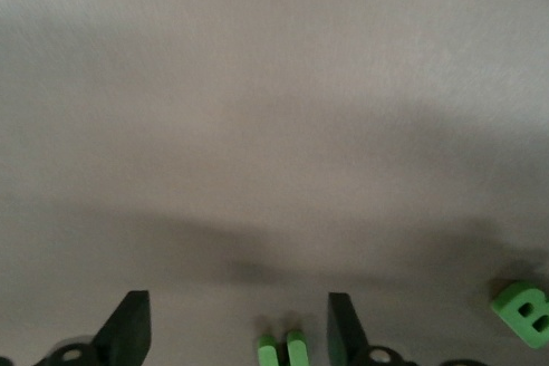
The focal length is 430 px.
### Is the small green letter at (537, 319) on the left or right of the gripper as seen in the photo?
That's right.

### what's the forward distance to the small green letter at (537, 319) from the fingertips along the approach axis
Something like 45 mm.

